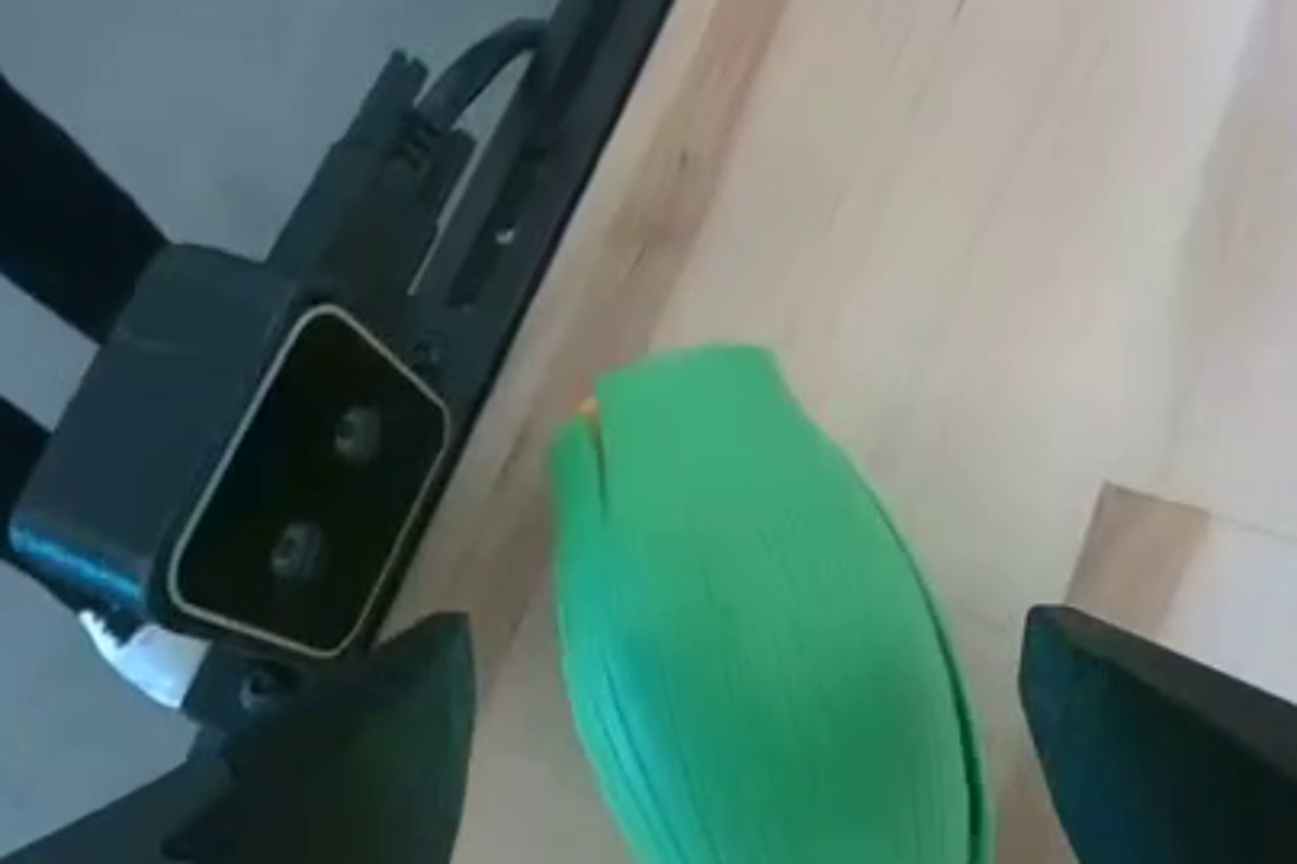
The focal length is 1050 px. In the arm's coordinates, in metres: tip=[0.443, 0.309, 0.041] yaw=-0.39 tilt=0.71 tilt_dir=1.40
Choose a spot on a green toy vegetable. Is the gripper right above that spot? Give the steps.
Green toy vegetable: pixel (768, 701)
Spot straight below the gripper: (756, 652)
Error right in the picture ≈ 0.001 m
Error up in the picture ≈ -0.005 m
Picture right, in the arm's axes = (cos(yaw), sin(yaw)) = (cos(-0.39), sin(-0.39)) = (0.925, -0.380)
Picture up, in the arm's axes = (-sin(yaw), cos(yaw)) = (0.380, 0.925)
Move = error right · picture right + error up · picture up = 0.001 · (0.925, -0.380) + (-0.005) · (0.380, 0.925) = (-0.001, -0.005) m
New position = tip + move = (0.443, 0.309) + (-0.001, -0.005) = (0.442, 0.304) m
Length of the move = √((-0.001)² + (-0.005)²) = 0.005 m
Lined up (within 0.02 m)? 0.005 < 0.02, so yes
